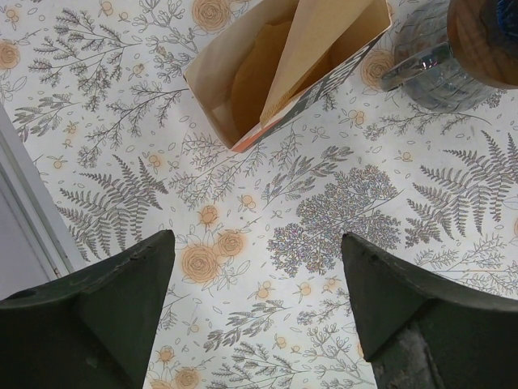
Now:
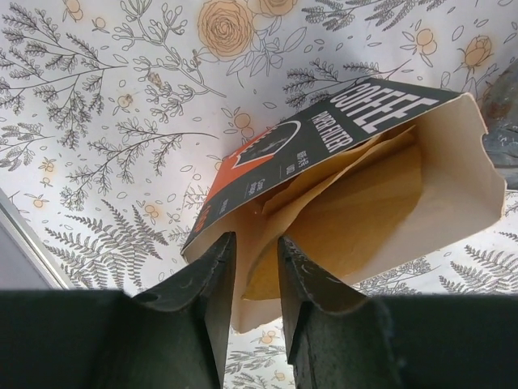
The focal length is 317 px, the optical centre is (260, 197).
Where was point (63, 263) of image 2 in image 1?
[71, 225]
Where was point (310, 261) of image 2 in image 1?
on the gripper
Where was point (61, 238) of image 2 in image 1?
[72, 198]
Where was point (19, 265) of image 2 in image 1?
[27, 242]
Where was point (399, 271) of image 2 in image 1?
[371, 198]
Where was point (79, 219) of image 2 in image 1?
[91, 176]
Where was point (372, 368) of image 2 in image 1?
on the gripper
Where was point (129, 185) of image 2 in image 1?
[136, 138]
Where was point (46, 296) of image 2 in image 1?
on the gripper
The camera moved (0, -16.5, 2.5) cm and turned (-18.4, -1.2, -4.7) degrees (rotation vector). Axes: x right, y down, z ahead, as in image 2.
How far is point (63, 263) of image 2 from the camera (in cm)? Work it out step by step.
Match in image 1: (71, 225)
Lens distortion: small
Corrected for the turn = (71, 225) rotated by (18.4, 1.2, 4.7) degrees = (77, 106)
Parallax in y = 106 − 263 = -157 px
Pixels from centre = 106 − 197 = -91 px
Depth = (focal length × move down − pixels from centre × move ahead) / parallax = (317 × (-16.5) − (-91) × 2.5) / (-157) = (-5230.5 − (-227.5)) / (-157) = -5003 / (-157) = 31.9 cm
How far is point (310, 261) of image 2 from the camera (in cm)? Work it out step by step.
Match in image 1: it moves with the camera, so can't triangulate
Depth by eye ≈ 10.4 cm
